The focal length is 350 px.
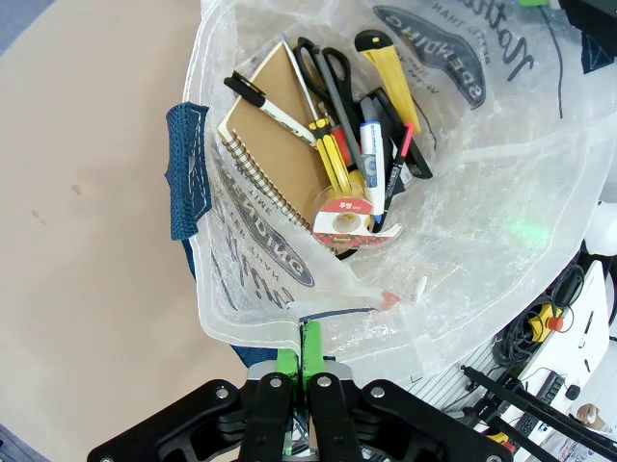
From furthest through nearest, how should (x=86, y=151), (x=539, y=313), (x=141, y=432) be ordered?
(x=539, y=313) → (x=86, y=151) → (x=141, y=432)

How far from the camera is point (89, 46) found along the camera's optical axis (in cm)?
26.7

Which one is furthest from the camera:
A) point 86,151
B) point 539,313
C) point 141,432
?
point 539,313

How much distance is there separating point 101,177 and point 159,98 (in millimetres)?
101

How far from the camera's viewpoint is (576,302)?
2.623 ft

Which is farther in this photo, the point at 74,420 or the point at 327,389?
the point at 74,420

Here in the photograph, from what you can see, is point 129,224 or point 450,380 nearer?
point 129,224

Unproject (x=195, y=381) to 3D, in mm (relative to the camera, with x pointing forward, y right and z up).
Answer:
(392, -148, -163)

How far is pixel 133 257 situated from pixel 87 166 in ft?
0.360

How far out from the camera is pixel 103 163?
12.05 inches

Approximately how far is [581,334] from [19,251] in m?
1.297

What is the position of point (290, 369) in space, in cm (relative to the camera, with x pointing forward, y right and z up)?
(11.7, -0.9, -4.2)

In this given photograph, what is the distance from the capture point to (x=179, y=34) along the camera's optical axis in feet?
0.983

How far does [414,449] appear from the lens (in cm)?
8.4

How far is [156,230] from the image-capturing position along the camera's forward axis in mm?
341

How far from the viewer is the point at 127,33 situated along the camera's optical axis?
0.914ft

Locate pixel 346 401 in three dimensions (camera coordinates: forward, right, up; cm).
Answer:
(10.0, 1.0, -4.7)

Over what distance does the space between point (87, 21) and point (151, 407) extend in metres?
0.464

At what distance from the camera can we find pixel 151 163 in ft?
1.067

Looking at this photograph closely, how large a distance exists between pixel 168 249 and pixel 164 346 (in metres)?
0.116

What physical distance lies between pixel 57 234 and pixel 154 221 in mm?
115

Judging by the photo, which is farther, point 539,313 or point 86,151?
point 539,313

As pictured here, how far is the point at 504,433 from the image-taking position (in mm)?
711
